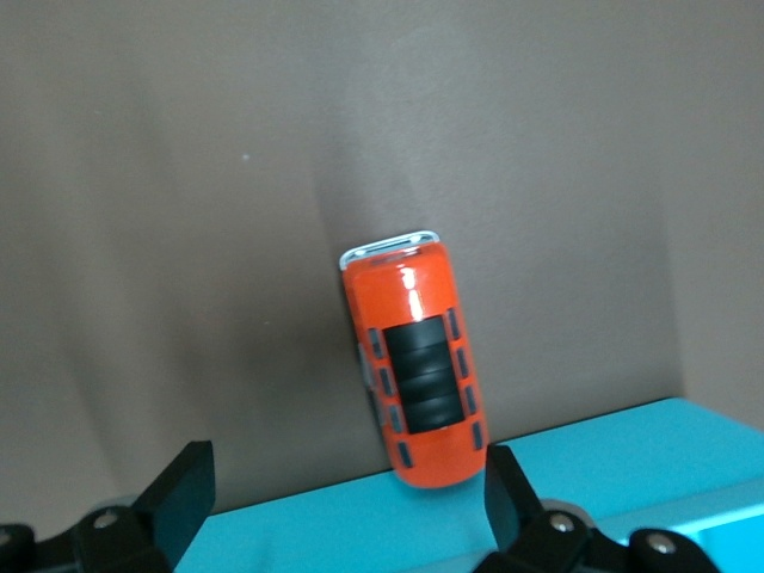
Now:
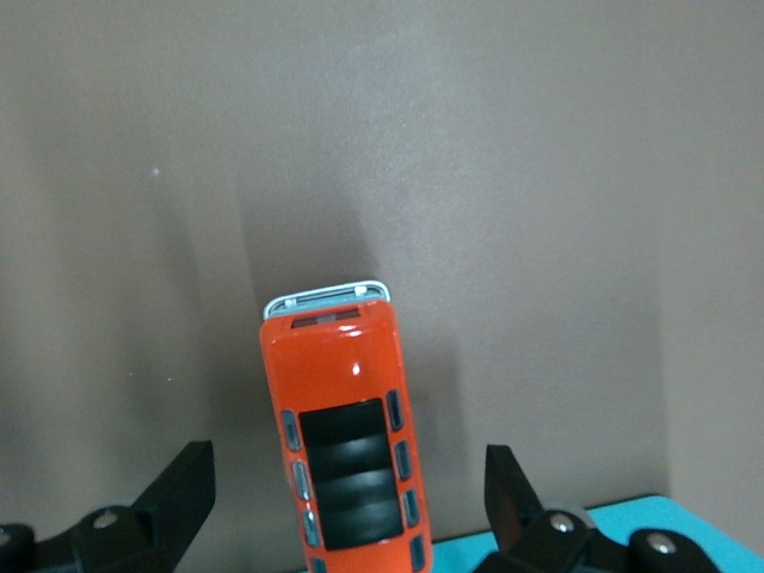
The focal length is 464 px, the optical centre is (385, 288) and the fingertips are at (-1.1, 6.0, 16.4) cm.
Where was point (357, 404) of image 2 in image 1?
[424, 320]
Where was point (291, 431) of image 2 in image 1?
[376, 344]
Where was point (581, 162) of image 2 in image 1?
[592, 119]
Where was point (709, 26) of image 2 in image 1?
out of view
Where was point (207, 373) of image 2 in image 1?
[296, 315]
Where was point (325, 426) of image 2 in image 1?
[402, 338]
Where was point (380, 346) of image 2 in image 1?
[438, 276]
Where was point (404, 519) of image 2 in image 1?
[465, 409]
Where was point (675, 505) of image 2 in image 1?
[689, 405]
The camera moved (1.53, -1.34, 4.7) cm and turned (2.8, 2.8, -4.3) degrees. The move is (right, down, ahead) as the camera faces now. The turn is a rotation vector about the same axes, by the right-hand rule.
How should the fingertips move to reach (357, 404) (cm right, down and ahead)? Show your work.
Same point in image 1: (424, 320)
Lens distortion: small
Without the rotation = (424, 320) rotated by (-2.8, -2.8, 4.3) degrees = (398, 345)
Parallax in y = 345 - 404 = -59 px
Pixels from centre = 345 - 288 = 57 px
Depth = (focal length * move down - pixels from centre * move ahead) / parallax = (464 * (-1.34) - 57 * 4.7) / (-59) = (-621.76 - 267.9) / (-59) = -889.66 / (-59) = 15.1 cm
Right of the camera = (x - centre x) * depth / focal length = (357 - 385) * 15.1 / 464 = -0.9 cm
Down from the camera = (y - centre y) * depth / focal length = (404 - 288) * 15.1 / 464 = 3.8 cm
Offset = (right, down, depth) - fingertips = (-0.9, 3.8, 15.1) - (-1.1, 6.0, 16.4) = (0.2, -2.2, -1.3) cm
Would the fingertips close on that exact spot? no
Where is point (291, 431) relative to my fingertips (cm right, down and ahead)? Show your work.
Same point in image 1: (376, 344)
Lens distortion: small
Without the rotation = (376, 344) rotated by (-2.8, -2.8, 4.3) degrees = (348, 366)
Parallax in y = 366 - 431 = -65 px
Pixels from centre = 366 - 288 = 78 px
Depth = (focal length * move down - pixels from centre * move ahead) / parallax = (464 * (-1.34) - 78 * 4.7) / (-65) = (-621.76 - 366.6) / (-65) = -988.36 / (-65) = 15.2 cm
Right of the camera = (x - centre x) * depth / focal length = (291 - 385) * 15.2 / 464 = -3.1 cm
Down from the camera = (y - centre y) * depth / focal length = (431 - 288) * 15.2 / 464 = 4.7 cm
Offset = (right, down, depth) - fingertips = (-3.1, 4.7, 15.2) - (-1.1, 6.0, 16.4) = (-2.0, -1.3, -1.2) cm
Would the fingertips close on that exact spot? maybe
